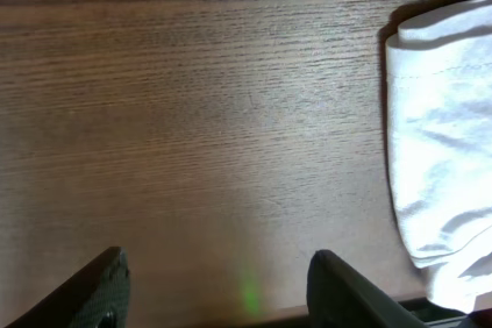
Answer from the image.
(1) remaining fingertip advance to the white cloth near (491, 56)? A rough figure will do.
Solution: 8 centimetres
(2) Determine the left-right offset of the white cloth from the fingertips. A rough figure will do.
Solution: right by 11 centimetres
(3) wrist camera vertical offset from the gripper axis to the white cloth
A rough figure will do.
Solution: up by 3 centimetres
